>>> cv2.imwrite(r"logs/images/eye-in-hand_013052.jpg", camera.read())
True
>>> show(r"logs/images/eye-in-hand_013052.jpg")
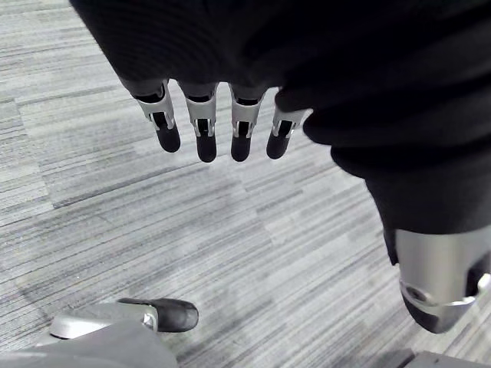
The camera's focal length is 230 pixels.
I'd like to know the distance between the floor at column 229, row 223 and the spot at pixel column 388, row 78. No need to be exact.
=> 603 millimeters
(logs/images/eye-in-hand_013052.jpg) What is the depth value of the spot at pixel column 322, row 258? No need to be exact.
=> 680 millimeters
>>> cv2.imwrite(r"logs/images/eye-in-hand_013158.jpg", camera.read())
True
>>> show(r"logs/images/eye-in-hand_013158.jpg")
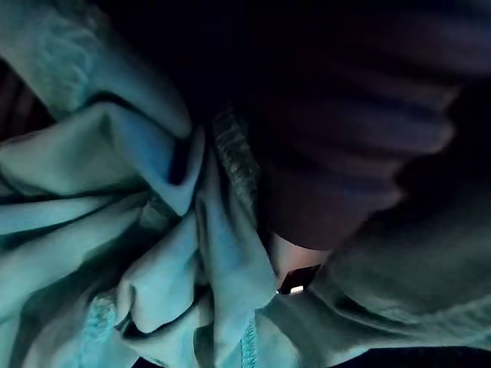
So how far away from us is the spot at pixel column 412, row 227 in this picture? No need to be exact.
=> 60 millimeters
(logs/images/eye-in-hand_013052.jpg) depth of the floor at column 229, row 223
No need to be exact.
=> 635 millimeters
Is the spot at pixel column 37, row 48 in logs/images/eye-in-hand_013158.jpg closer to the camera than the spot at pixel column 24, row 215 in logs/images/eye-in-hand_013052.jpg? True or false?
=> True
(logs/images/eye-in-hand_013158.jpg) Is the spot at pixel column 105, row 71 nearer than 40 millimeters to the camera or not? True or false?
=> False
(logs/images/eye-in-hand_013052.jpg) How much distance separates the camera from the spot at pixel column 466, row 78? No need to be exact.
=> 43 millimeters
